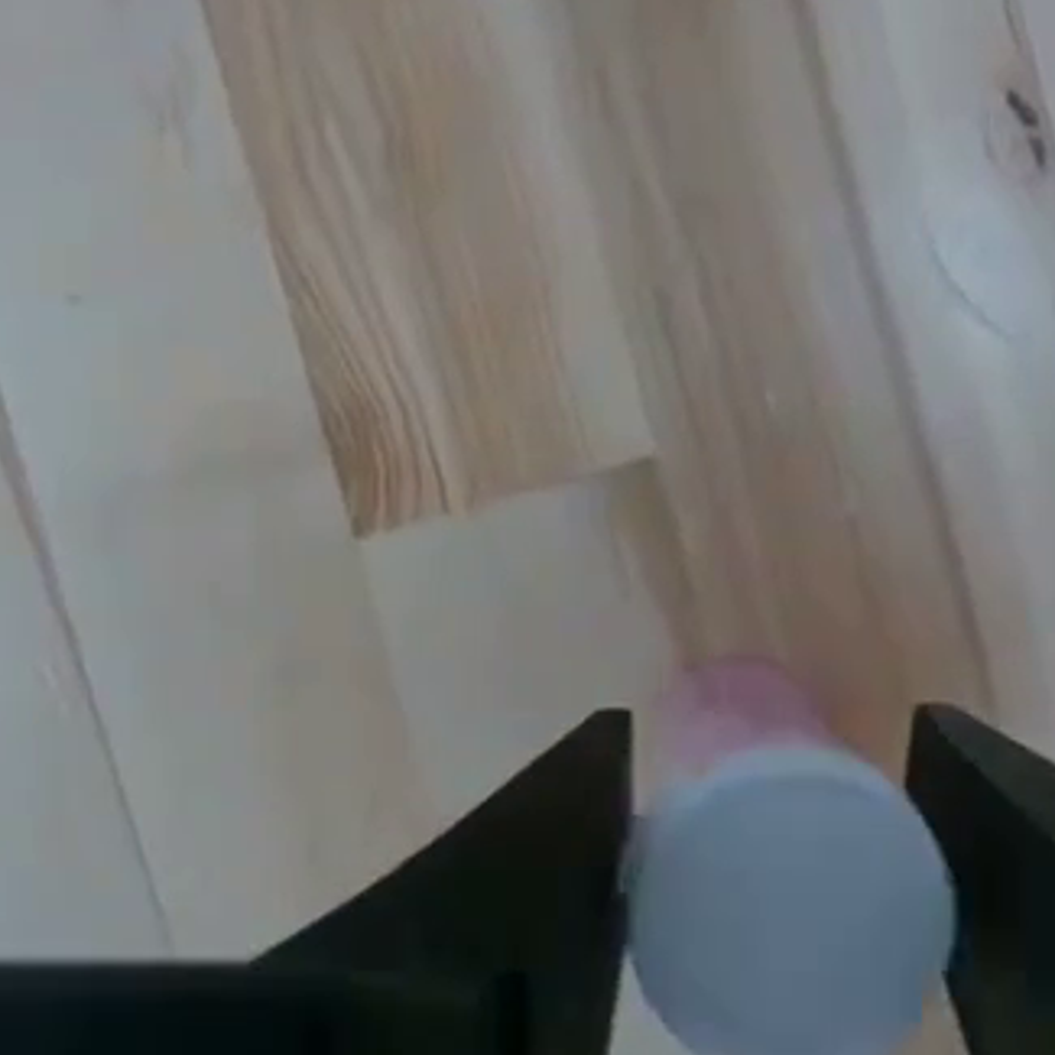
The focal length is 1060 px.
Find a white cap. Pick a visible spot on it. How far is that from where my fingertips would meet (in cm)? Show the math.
Where the fingertips would meet: pixel (774, 753), depth ≈ 10.9 cm
White cap: pixel (787, 881), depth ≈ 8.3 cm
Forward = object depth - fingertip depth = 8.3 - 10.9 = -2.6 cm
Right of the fingertips ≈ -0.1 cm
Down from the fingertips ≈ 0.6 cm
Straight-line distance = sqrt(forward^2 + right^2 + down^2) = sqrt((-2.6)^2 + (-0.1)^2 + 0.6^2) = 2.7 cm
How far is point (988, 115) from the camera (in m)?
0.135
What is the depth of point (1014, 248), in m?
0.136
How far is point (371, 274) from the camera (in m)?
0.142
